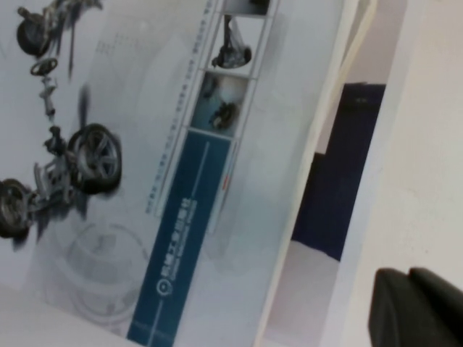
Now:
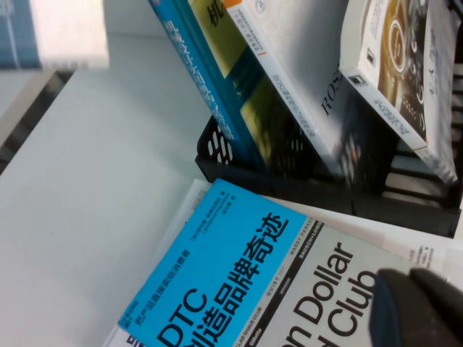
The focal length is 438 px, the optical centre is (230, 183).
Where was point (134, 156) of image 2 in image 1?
out of view
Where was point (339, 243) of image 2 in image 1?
out of view
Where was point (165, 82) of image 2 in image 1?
out of view
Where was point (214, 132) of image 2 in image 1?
out of view
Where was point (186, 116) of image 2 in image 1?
out of view
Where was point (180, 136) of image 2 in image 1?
out of view
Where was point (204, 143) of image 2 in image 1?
out of view
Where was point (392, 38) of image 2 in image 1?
out of view
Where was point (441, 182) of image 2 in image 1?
out of view
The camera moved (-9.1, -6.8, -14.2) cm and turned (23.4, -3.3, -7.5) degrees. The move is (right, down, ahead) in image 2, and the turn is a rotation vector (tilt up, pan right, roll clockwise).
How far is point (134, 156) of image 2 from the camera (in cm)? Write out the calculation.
In image 1: out of view, so can't triangulate
Estimated depth ~ 62.8 cm
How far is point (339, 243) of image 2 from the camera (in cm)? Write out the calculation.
In image 1: out of view, so can't triangulate
Estimated depth ~ 39.5 cm
